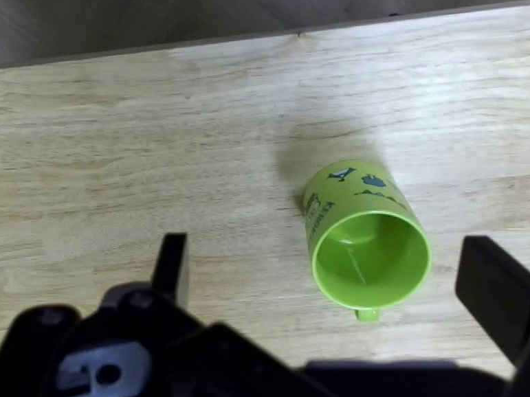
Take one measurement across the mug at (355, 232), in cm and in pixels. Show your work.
Physical span ≈ 12.2 cm
Edges: (319, 170), (397, 303)
Apparent span = √((397 - 319)² + (303 - 170)²) = 154 px
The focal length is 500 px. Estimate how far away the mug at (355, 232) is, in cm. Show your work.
Depth = focal length · physical span / apparent span = 500 · 12.2 / 154 = 39.6 cm
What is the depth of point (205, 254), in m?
0.477
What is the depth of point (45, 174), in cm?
44.9
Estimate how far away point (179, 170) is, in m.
0.441
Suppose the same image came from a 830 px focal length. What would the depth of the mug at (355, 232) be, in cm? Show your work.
Depth = focal length · physical span / apparent span = 830 · 12.2 / 154 = 65.8 cm
